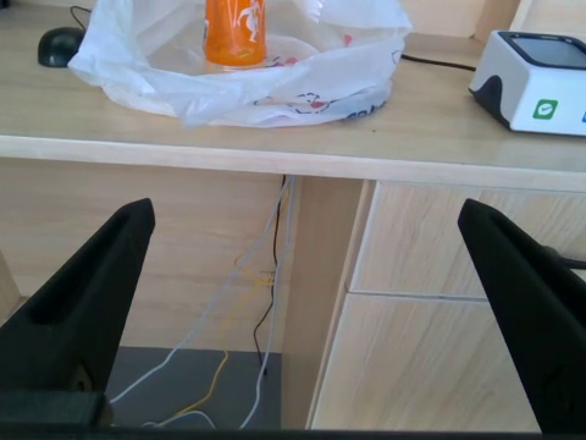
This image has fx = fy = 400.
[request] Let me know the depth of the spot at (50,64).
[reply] 42.9 centimetres
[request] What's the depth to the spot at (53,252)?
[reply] 99.1 centimetres
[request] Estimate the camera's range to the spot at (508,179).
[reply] 33.0 centimetres
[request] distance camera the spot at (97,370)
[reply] 8.7 centimetres
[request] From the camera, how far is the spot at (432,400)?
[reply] 53.1 centimetres
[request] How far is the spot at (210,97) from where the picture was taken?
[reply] 26.2 centimetres
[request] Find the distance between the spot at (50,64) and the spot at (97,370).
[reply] 45.6 centimetres
